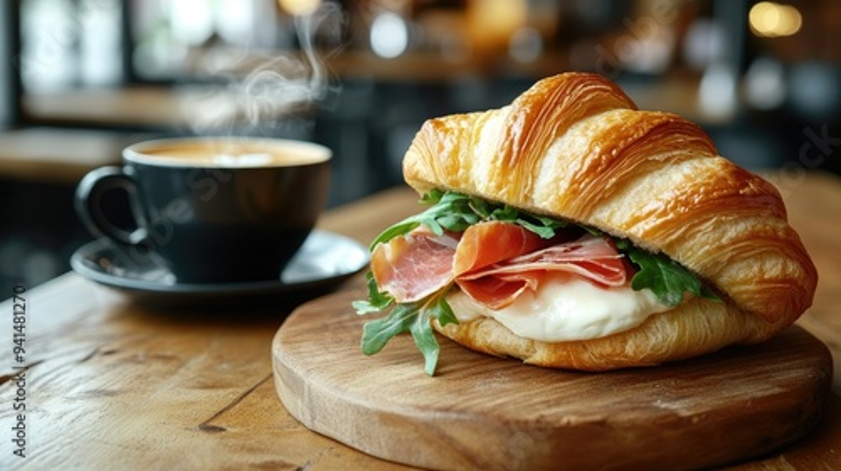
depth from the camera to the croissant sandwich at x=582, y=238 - 59 cm
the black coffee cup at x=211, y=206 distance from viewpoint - 70 cm
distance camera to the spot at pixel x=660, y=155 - 57 cm
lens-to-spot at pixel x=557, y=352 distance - 56 cm
